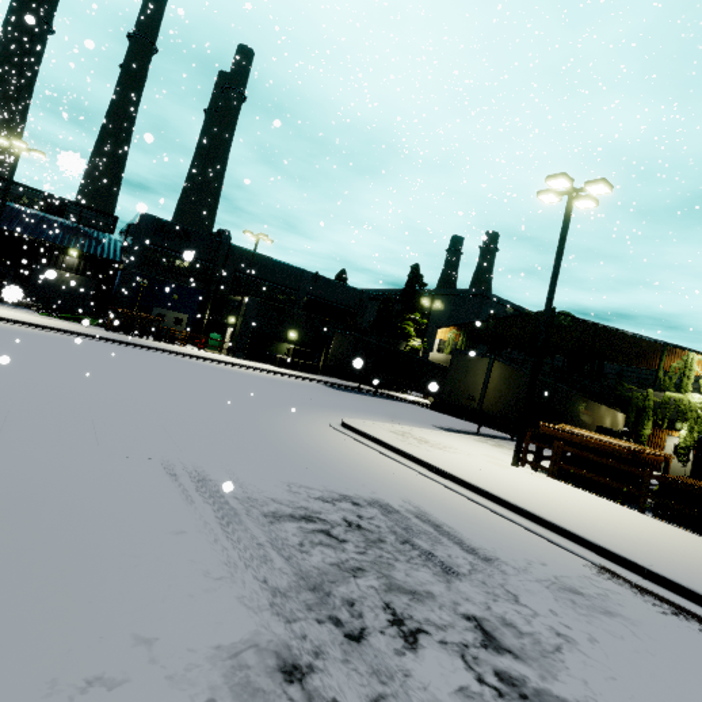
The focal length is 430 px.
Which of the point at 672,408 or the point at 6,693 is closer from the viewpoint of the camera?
the point at 6,693

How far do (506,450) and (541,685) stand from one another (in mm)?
15007

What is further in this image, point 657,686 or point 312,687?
point 657,686

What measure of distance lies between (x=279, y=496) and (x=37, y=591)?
3.91 m

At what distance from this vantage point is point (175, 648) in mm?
3526

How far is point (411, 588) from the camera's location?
538 cm

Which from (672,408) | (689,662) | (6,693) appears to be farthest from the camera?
(672,408)

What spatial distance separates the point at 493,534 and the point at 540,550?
0.79 metres

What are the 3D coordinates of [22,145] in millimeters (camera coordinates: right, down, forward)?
(-19164, -12007, 24735)

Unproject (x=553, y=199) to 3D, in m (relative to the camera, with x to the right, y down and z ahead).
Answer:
(7.52, -5.62, 15.71)

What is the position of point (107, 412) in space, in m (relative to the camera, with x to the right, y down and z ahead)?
(-5.53, 1.38, 10.01)

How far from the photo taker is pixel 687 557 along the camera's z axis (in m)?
8.78

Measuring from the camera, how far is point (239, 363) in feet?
97.7

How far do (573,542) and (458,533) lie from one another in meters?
2.58

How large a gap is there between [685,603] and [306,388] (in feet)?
71.2

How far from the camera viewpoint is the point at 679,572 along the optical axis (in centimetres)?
769

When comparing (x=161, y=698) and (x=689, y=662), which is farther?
(x=689, y=662)

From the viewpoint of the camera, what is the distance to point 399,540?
6.77 meters

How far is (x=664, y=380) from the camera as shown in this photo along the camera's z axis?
1120 inches

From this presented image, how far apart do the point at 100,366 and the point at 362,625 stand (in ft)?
49.8

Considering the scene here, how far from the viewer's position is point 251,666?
355 cm

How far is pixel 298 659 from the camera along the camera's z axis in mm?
3743

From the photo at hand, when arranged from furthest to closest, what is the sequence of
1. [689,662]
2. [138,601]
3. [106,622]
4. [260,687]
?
[689,662], [138,601], [106,622], [260,687]
